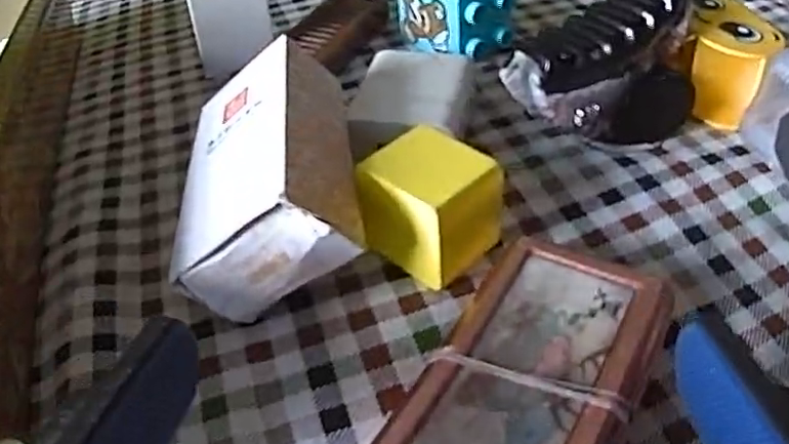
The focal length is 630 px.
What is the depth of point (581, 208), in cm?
18.1
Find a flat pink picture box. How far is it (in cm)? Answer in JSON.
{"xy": [521, 403], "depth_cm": 11.4}
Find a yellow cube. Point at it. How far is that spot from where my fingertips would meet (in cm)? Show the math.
Where the fingertips would meet: at (433, 313), depth ~ 13.1 cm
Yellow cube: at (433, 203), depth ~ 14.4 cm
Forward = object depth - fingertip depth = 14.4 - 13.1 = 1.3 cm
Right of the fingertips ~ 0.0 cm
Down from the fingertips ~ -2.2 cm
Distance = sqrt(forward**2 + right**2 + down**2) = sqrt(1.3**2 + 0.0**2 + (-2.2)**2) = 2.6 cm
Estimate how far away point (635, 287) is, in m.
0.14
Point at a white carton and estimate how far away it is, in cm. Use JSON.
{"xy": [249, 188], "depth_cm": 14.3}
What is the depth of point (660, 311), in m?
0.13
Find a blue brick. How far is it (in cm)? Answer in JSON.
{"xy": [454, 8], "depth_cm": 23.7}
